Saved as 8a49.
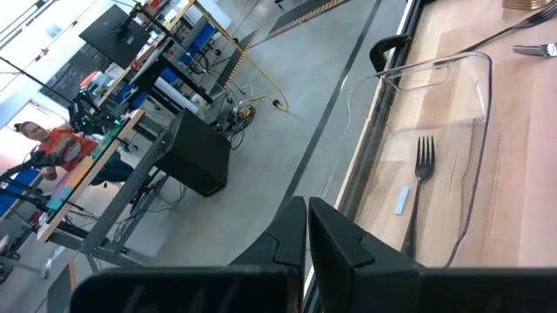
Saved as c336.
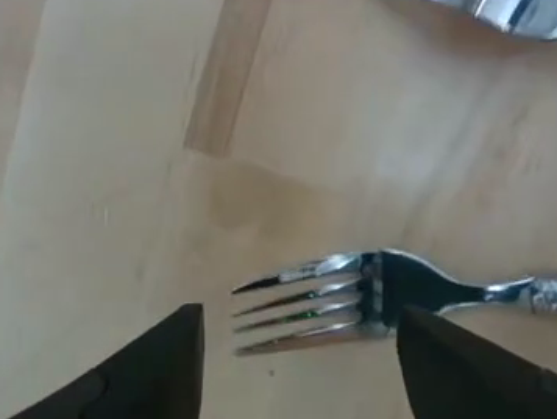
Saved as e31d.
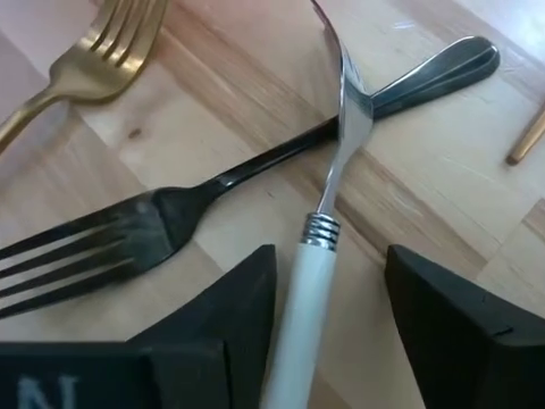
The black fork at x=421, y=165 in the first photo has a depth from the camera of 38 cm.
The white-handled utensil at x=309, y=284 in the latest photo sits 10 cm from the camera.
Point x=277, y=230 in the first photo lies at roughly 8 cm from the camera.
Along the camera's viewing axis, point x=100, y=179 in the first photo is 289 cm out.
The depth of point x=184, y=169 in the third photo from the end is 224 cm.
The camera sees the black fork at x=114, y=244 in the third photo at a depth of 12 cm.
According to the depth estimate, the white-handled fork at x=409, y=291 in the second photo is 13 cm from the camera.
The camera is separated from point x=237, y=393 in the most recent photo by 7 cm.
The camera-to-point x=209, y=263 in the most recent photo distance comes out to 12 cm.
